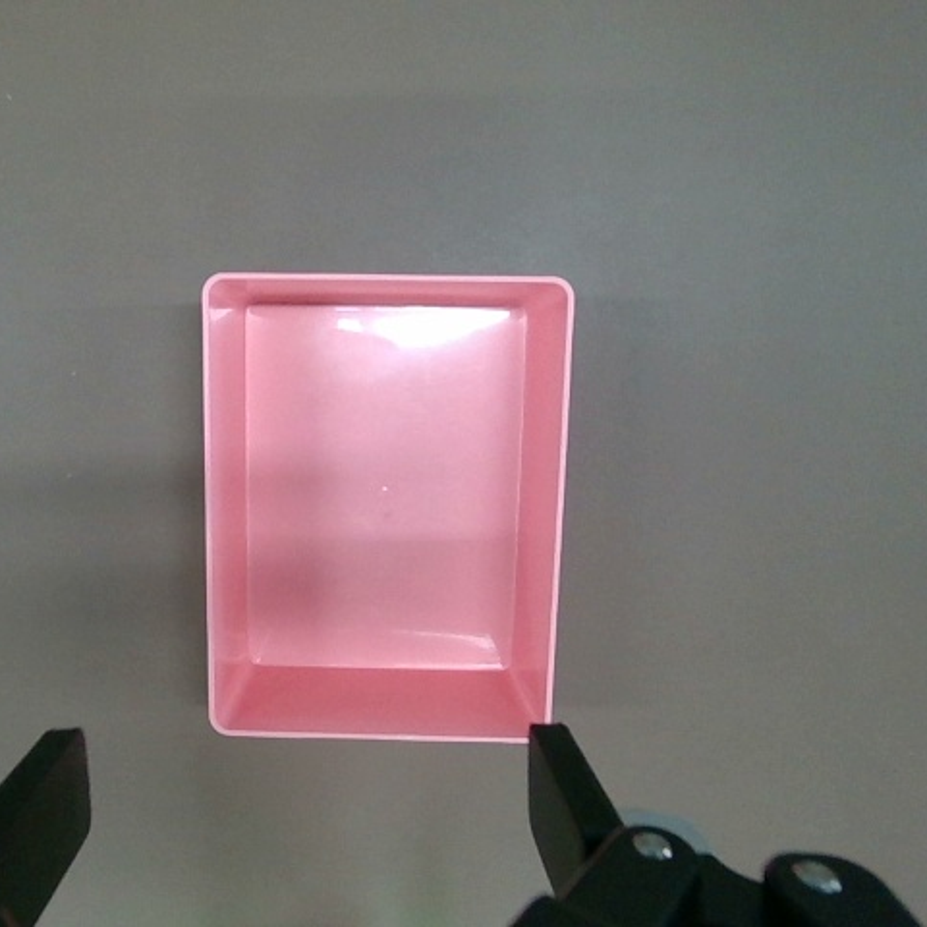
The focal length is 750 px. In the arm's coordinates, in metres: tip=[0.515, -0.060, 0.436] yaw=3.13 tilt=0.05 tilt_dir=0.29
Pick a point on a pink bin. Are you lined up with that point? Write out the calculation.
Pink bin: at (385, 414)
Where the gripper would land: (368, 467)
Error right in the picture: about 0.014 m
Error up in the picture: about 0.043 m
Picture right, in the arm's axes = (cos(yaw), sin(yaw)) = (cos(3.13), sin(3.13)) = (-1.000, 0.012)
Picture up, in the arm's axes = (-sin(yaw), cos(yaw)) = (-0.012, -1.000)
Move = error right * picture right + error up * picture up = 0.014 * (-1.000, 0.012) + 0.043 * (-0.012, -1.000) = (-0.015, -0.043) m
Target = tip + move = (0.515, -0.060) + (-0.015, -0.043) = (0.500, -0.103) m
Distance to move = sqrt((-0.015)^2 + (-0.043)^2) = 0.046 m
Lined up (within 0.02 m)? 0.046 >= 0.02, so no
